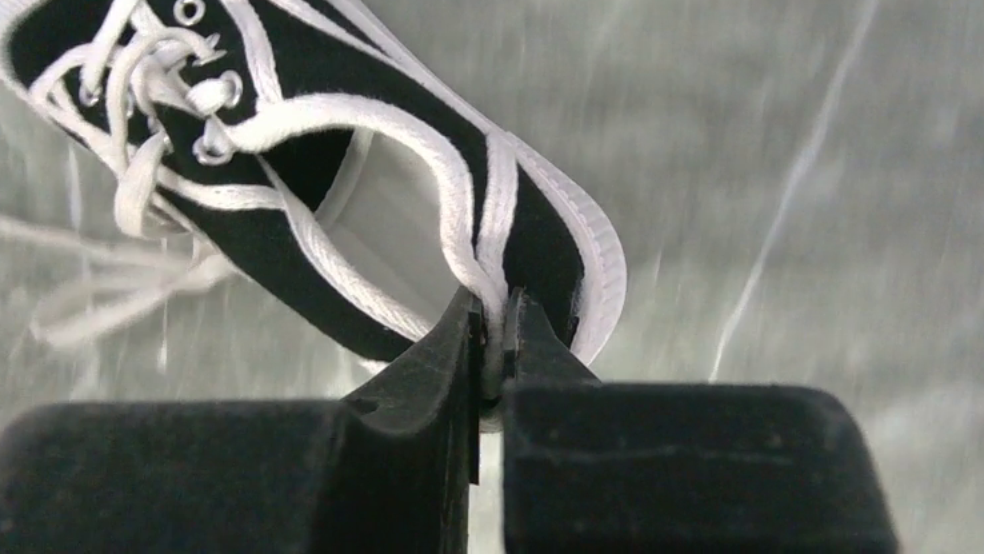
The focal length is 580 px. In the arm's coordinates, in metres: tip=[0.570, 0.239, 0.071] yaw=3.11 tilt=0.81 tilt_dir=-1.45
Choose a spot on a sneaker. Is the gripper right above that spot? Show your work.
Sneaker: at (352, 74)
Spot straight below the gripper: (535, 272)
Offset right in the picture ≈ -0.037 m
Offset up in the picture ≈ 0.058 m
Picture right, in the arm's axes = (cos(yaw), sin(yaw)) = (cos(3.11), sin(3.11)) = (-1.000, 0.032)
Picture up, in the arm's axes = (-sin(yaw), cos(yaw)) = (-0.032, -1.000)
Move = offset right × picture right + offset up × picture up = -0.037 × (-1.000, 0.032) + 0.058 × (-0.032, -1.000) = (0.035, -0.059) m
New position = tip + move = (0.570, 0.239) + (0.035, -0.059) = (0.605, 0.180) m
Distance to move = √(0.035² + (-0.059)²) = 0.069 m
Lined up (within 0.02 m)? 0.069 ≥ 0.02, so no
